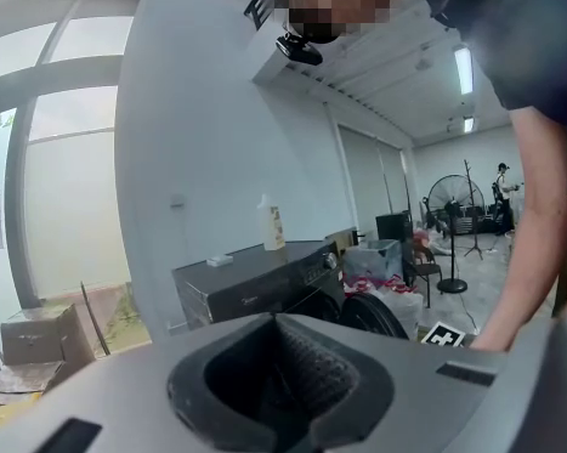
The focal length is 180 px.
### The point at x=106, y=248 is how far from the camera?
103 centimeters.

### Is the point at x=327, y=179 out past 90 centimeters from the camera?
Yep.

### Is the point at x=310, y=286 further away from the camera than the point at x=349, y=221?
Nope.

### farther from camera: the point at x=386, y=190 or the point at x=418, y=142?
The point at x=418, y=142.

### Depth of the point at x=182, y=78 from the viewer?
113 centimeters.

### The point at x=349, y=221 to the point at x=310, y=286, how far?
186 centimeters.

